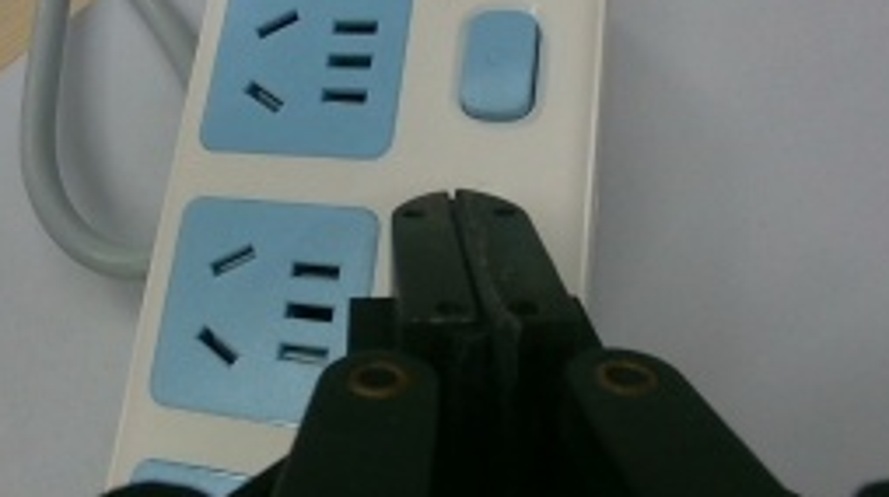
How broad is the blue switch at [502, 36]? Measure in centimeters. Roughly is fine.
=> Just about 1 cm.
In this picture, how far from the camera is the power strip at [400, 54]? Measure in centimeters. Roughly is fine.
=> I'd say 13 cm.
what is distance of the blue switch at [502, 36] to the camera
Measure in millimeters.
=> 121 mm or so.
